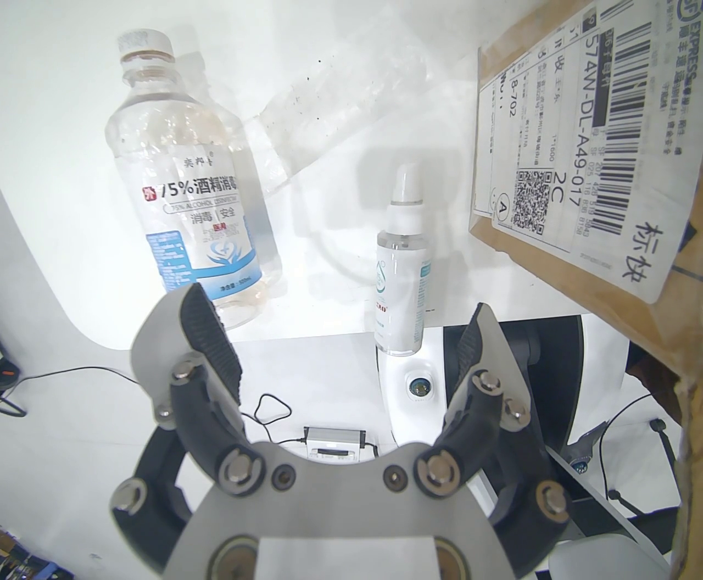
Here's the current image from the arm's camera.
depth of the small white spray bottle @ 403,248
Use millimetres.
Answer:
173 millimetres.
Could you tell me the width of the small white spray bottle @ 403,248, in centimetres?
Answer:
3.6 centimetres.
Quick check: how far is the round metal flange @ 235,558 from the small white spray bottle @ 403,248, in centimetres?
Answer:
16.2 centimetres.
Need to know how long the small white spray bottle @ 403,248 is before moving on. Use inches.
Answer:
5.4 inches.
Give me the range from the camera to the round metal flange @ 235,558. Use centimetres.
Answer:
4.5 centimetres.
